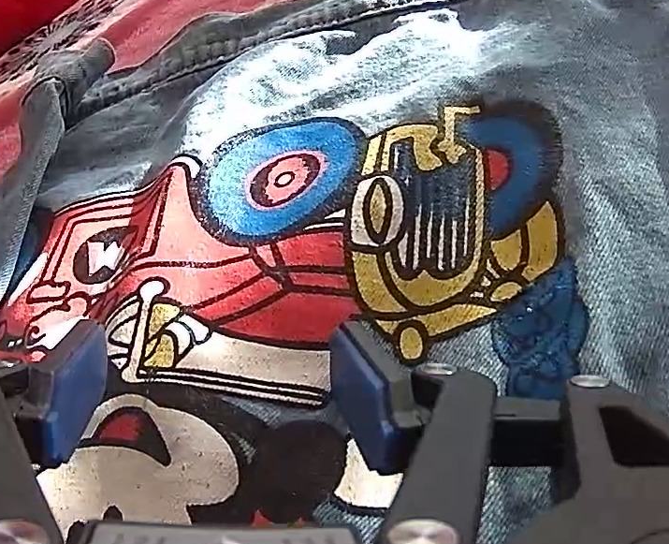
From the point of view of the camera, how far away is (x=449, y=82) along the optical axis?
0.716 feet

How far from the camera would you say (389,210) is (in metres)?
0.194

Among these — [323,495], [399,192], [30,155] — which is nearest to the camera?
[323,495]

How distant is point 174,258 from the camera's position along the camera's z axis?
0.205 m

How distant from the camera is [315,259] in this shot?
0.191m

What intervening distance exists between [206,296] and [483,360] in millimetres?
80

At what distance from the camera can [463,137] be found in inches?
7.85

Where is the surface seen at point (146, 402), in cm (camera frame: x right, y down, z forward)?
(-4.7, 3.4, 17.4)

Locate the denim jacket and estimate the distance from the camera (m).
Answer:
(415, 139), 0.207 m

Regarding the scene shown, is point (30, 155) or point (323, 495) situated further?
point (30, 155)

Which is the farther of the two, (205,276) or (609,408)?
(205,276)

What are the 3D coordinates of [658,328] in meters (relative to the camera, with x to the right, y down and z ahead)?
(0.070, 0.014, 0.138)

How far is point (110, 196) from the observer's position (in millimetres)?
251

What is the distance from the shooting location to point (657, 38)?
0.604 ft

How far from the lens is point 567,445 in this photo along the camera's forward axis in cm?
8.4

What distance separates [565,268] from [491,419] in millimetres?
79

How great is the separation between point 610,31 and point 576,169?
0.057 m

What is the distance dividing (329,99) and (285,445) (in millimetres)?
129
